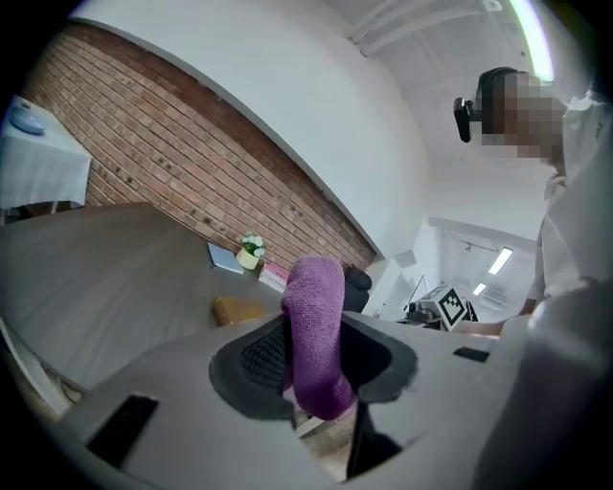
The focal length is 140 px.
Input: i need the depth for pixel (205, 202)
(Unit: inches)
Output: 26.2 inches
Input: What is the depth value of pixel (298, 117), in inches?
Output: 26.0 inches
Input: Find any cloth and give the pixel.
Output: (316, 325)
